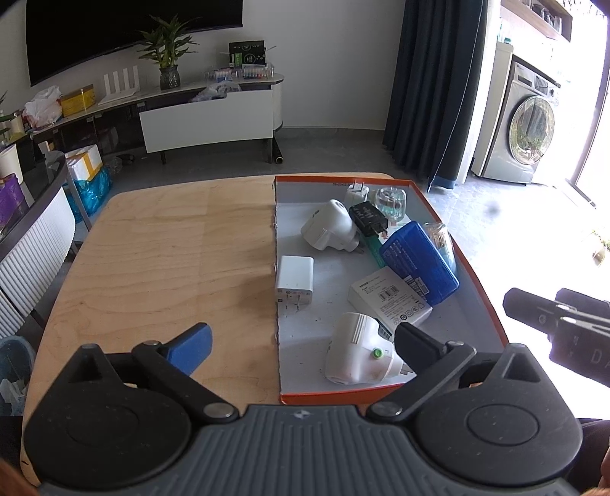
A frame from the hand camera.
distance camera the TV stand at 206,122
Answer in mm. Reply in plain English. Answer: Seen from the camera, the TV stand at 206,122 lies at a depth of 1067 mm.
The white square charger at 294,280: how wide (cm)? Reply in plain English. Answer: The physical width of the white square charger at 294,280 comes out to 3.8 cm.
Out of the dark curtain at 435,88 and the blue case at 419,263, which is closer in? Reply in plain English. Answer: In this photo, of the dark curtain at 435,88 and the blue case at 419,263, the one closer to the camera is the blue case.
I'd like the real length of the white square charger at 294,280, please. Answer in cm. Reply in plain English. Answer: Measured along its longest side, the white square charger at 294,280 is about 5.4 cm.
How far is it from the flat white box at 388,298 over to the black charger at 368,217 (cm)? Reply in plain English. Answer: The Euclidean distance from the flat white box at 388,298 to the black charger at 368,217 measures 11.1 cm.
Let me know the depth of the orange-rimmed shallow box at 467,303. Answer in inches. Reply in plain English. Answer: From the lens, the orange-rimmed shallow box at 467,303 is about 11.6 in away.
